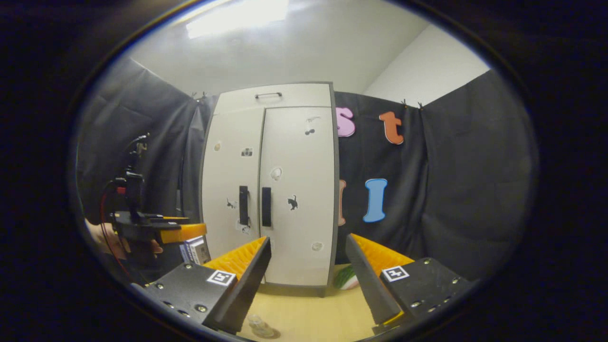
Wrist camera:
the stickered cabinet @ [294, 190] distance to camera - 0.48 metres
the surface at [375, 266] z-depth - 0.08 metres
distance from camera to the surface at [325, 122] - 0.52 metres
z offset the surface at [419, 236] from the surface at [256, 208] - 0.33 metres
lens-to-surface at [326, 211] distance - 0.48 metres
the surface at [228, 143] depth from viewpoint - 0.51 metres
range to the surface at [320, 93] - 0.55 metres
the surface at [320, 93] / the stickered cabinet @ [294, 190] distance - 0.45 metres
